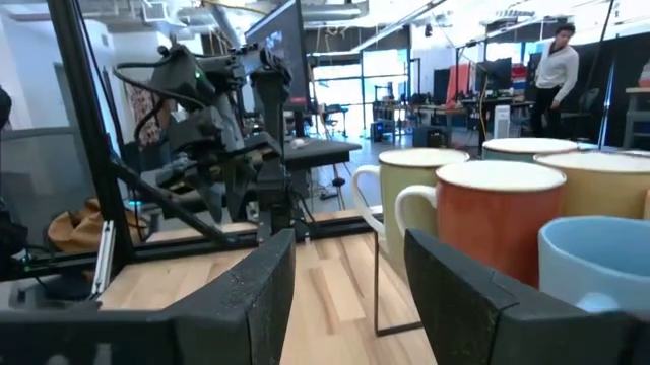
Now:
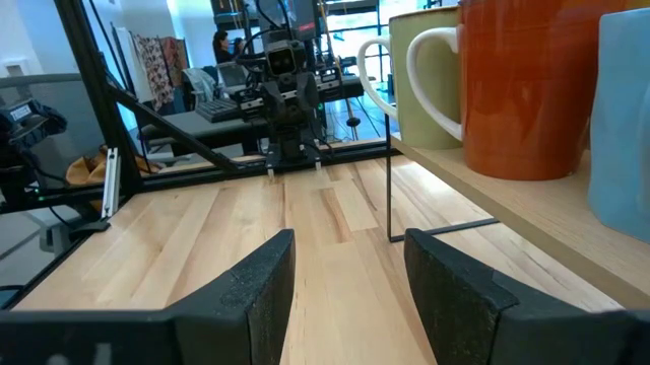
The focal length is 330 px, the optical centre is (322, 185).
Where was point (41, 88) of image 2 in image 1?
[28, 142]
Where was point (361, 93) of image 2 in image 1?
[347, 159]
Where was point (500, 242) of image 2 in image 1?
hidden
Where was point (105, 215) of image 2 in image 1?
[95, 291]
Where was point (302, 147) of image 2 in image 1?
[292, 222]
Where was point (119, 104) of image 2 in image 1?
[118, 180]
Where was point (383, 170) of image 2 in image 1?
[369, 250]
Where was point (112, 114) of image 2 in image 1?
[111, 190]
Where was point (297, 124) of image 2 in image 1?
[288, 201]
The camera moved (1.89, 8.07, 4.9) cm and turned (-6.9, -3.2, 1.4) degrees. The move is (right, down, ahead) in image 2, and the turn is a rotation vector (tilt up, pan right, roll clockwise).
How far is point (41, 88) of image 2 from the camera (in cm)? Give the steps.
In image 1: (28, 142)
Lens distortion: small
Corrected for the turn = (28, 142) rotated by (6.9, 3.2, -1.4) degrees = (52, 111)
Disparity in y = 111 - 88 = 23 px
Pixels from centre = 111 - 185 = -74 px
Depth = (focal length * move down - pixels from centre * move ahead) / disparity = (330 * 8.07 - (-74) * 4.9) / 23 = (2663.1 - (-362.6)) / 23 = 3025.7 / 23 = 131.6 cm
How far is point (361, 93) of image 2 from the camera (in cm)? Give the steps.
In image 1: (347, 159)
Lens distortion: small
Corrected for the turn = (347, 159) rotated by (6.9, 3.2, -1.4) degrees = (365, 117)
Disparity in y = 117 - 93 = 24 px
Pixels from centre = 117 - 185 = -68 px
Depth = (focal length * move down - pixels from centre * move ahead) / disparity = (330 * 8.07 - (-68) * 4.9) / 24 = (2663.1 - (-333.2)) / 24 = 2996.3 / 24 = 124.8 cm
